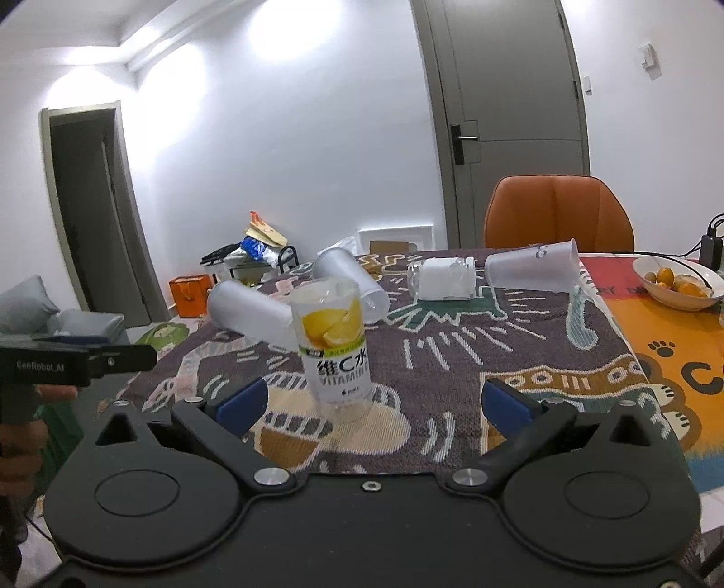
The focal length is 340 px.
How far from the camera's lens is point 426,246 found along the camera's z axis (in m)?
1.911

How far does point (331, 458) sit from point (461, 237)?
5.758 ft

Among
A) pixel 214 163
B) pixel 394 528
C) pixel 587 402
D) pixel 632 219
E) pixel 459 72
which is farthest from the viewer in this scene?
pixel 214 163

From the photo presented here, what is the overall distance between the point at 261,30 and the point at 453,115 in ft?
4.534

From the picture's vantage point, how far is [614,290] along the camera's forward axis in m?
0.466

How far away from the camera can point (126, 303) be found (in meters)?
2.504

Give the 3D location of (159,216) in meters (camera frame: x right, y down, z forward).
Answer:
(-1.779, -0.694, 2.378)

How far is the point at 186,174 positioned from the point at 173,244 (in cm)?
61.8

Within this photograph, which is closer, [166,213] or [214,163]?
[214,163]

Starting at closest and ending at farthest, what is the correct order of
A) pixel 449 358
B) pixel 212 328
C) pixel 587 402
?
pixel 587 402, pixel 449 358, pixel 212 328

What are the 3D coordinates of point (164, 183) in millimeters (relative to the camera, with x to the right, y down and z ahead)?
(-1663, -930, 2236)

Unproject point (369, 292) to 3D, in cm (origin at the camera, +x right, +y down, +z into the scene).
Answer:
(-0.3, -1.0, 46.5)

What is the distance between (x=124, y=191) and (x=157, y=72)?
1.032 meters

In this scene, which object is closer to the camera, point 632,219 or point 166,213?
point 632,219

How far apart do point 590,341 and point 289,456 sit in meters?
0.345

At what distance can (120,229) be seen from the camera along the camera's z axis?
2243mm

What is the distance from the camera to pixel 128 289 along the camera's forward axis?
96.59 inches

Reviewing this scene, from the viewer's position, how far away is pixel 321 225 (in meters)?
2.065

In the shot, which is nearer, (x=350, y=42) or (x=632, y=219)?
(x=632, y=219)

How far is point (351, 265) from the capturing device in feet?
1.728

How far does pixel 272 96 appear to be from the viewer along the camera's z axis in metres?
1.779

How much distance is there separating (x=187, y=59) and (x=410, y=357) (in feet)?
8.890

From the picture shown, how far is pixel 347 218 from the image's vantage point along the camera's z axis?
2.001 metres
